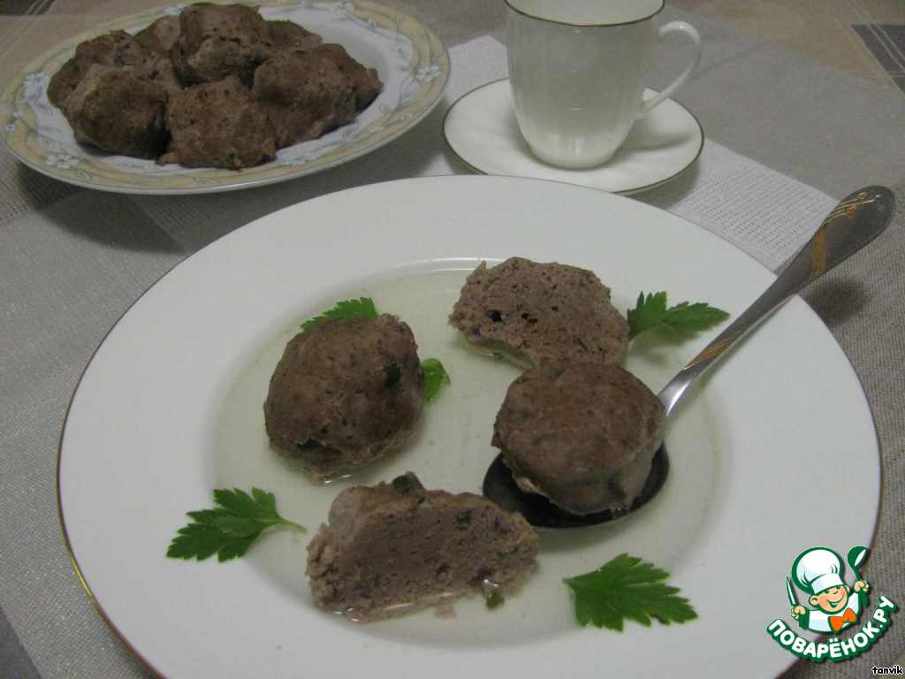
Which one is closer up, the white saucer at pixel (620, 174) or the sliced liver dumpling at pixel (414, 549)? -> sliced liver dumpling
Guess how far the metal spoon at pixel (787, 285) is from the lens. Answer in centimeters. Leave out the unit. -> 38.7
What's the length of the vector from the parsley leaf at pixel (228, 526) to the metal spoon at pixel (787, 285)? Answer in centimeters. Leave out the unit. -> 21.5
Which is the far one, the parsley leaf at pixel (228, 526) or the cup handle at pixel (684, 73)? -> cup handle
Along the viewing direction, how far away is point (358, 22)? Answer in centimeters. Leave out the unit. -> 59.6
